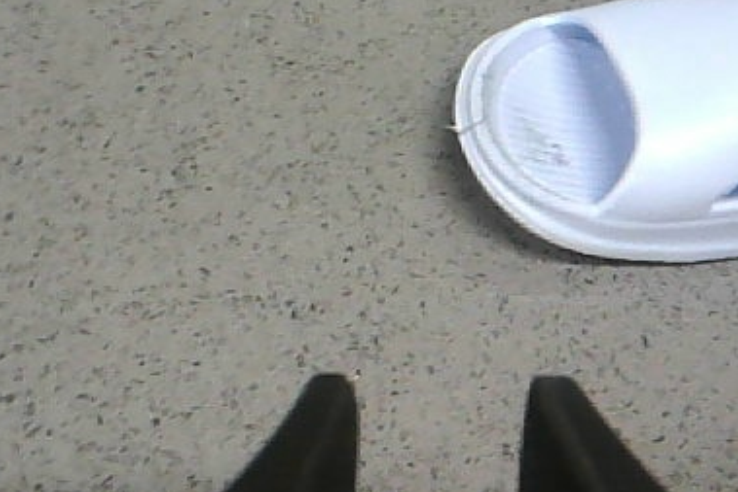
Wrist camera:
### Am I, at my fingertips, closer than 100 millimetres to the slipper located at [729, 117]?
no

